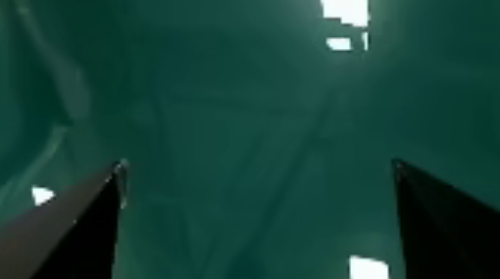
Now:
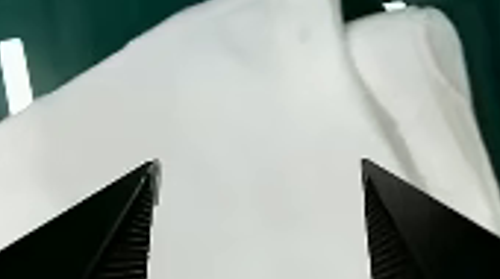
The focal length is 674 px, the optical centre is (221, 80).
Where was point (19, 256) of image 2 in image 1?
on the gripper
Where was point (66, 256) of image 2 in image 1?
on the gripper
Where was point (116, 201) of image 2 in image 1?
on the gripper
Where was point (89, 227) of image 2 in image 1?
on the gripper
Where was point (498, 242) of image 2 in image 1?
on the gripper
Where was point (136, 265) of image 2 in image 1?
on the gripper
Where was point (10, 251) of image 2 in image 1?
on the gripper
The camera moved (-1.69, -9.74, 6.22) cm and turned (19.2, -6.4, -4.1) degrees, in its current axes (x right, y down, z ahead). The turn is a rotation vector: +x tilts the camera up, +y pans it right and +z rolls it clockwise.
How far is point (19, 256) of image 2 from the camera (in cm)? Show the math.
Match in image 1: it moves with the camera, so can't triangulate
Depth by eye ≈ 11.3 cm
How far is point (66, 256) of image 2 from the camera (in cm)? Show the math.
Match in image 1: it moves with the camera, so can't triangulate
Depth by eye ≈ 11.4 cm
